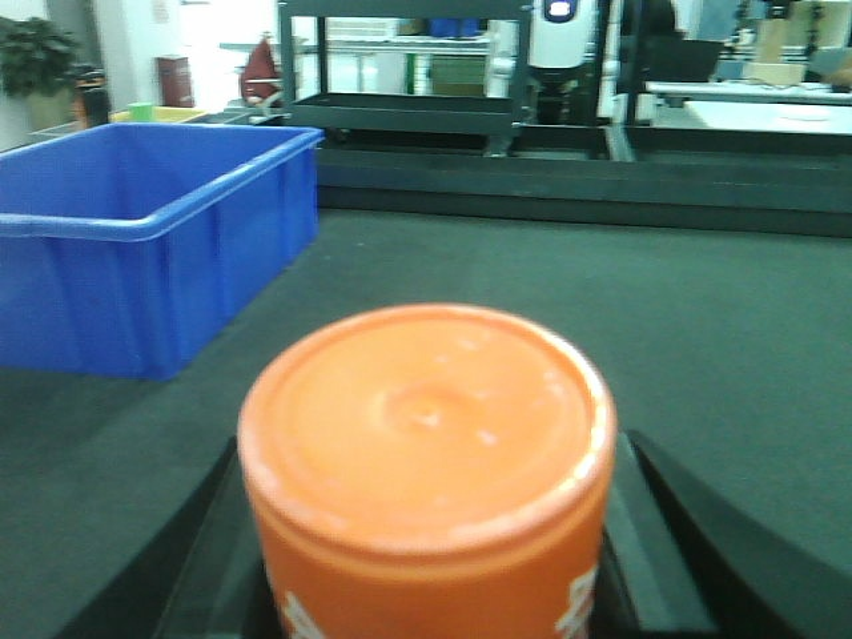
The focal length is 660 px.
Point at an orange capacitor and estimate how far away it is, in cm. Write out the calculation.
Position in the image: (426, 454)
Edges: (244, 471), (613, 471)
Size in the image = 613 - 244 = 369 px
Real size ≈ 4.6 cm
Distance from the camera = focal length × real size / size in the image = 660 × 4.6 / 369 = 8.2 cm
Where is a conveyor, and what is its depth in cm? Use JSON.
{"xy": [599, 334], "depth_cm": 75.9}
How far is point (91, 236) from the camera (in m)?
0.569
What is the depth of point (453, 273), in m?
0.919
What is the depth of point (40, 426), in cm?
58.9
